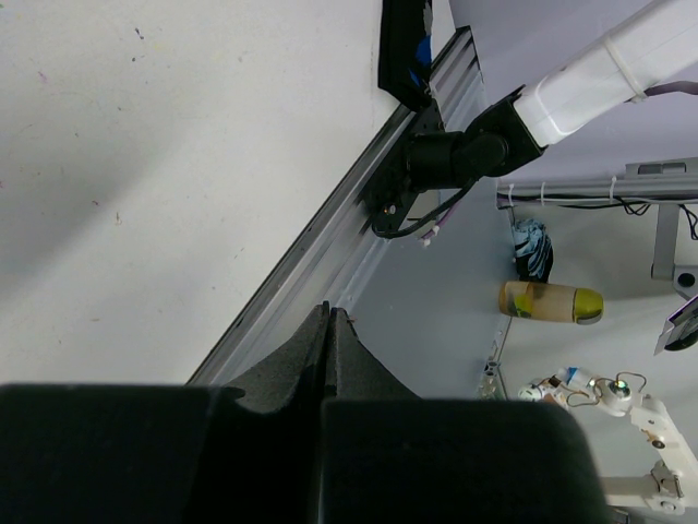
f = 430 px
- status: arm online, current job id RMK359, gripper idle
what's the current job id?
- it's RMK359
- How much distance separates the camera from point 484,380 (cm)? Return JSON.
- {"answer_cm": 79.8}
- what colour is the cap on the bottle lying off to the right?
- the cap is yellow-green.
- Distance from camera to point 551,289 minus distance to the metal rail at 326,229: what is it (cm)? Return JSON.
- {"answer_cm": 40.8}
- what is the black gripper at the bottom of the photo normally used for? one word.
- grasping
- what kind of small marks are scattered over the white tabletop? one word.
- specks
